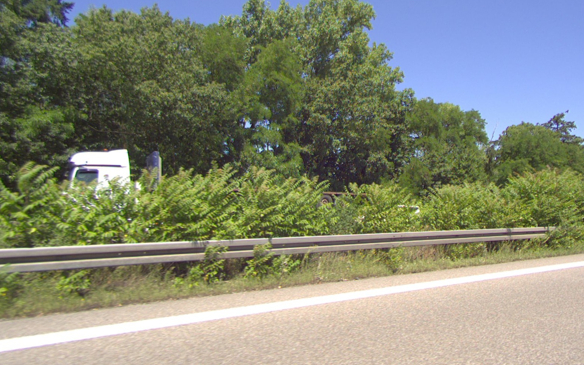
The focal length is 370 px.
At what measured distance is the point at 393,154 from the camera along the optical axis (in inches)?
1680

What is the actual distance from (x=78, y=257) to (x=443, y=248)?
25.2ft

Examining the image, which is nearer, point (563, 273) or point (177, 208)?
point (177, 208)

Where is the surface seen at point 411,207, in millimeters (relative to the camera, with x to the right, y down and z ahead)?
(3244, 663, 9954)

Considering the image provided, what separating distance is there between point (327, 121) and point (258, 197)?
2788 cm

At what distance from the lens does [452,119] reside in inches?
2256

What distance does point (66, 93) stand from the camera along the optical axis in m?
28.5

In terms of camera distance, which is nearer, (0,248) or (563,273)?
(0,248)

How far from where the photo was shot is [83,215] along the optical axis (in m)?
6.80

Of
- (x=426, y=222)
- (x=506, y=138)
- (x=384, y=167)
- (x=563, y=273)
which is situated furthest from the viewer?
(x=506, y=138)

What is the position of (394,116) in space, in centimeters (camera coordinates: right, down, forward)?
(1162, -714, 4201)

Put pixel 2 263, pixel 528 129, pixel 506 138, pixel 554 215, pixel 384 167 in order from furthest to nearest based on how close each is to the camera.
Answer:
pixel 528 129 > pixel 506 138 > pixel 384 167 > pixel 554 215 > pixel 2 263

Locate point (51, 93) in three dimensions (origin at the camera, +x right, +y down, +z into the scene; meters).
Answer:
(-16.97, -6.05, 27.30)

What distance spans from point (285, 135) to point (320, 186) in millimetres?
38349

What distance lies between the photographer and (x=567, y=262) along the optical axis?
8.53 m

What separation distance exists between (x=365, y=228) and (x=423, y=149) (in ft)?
144

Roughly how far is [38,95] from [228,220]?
27.7 m

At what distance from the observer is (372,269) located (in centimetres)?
705

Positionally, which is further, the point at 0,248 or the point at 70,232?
the point at 70,232

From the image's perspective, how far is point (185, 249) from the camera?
589 cm

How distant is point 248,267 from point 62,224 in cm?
303

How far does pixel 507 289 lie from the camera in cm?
596

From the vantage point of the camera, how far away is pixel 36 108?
1034 inches
